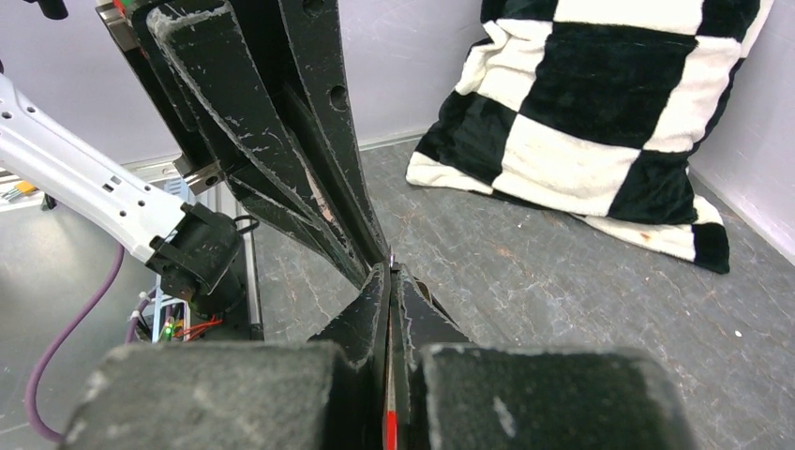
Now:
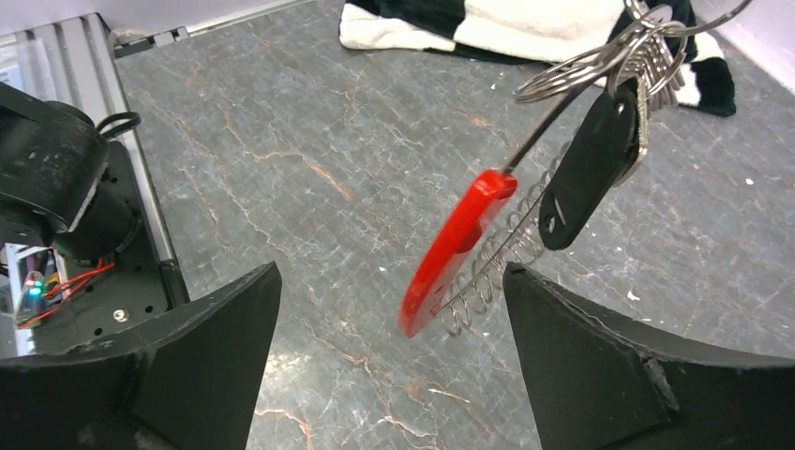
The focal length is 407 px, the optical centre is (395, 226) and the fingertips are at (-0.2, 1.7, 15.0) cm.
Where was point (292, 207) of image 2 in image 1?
[350, 299]
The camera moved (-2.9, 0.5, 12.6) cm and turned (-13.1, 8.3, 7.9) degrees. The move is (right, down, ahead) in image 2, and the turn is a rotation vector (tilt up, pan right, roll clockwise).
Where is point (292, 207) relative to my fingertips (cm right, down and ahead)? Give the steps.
Match in image 1: (350, 299)
Lens distortion: small
Corrected for the turn = (350, 299) rotated by (13.1, -8.3, -7.9) degrees = (294, 216)
Disparity in y = 216 - 207 = 9 px, too small to triangulate
Depth by eye ~ 38.8 cm
Right of the camera = (x - centre x) * depth / focal length = (292 - 395) * 38.8 / 407 = -9.8 cm
Down from the camera = (y - centre y) * depth / focal length = (207 - 226) * 38.8 / 407 = -1.8 cm
Offset = (right, down, depth) - fingertips = (-9.8, -1.8, 38.8) - (-0.2, 1.7, 15.0) = (-9.6, -3.5, 23.8) cm
Would the fingertips close on that exact spot? no
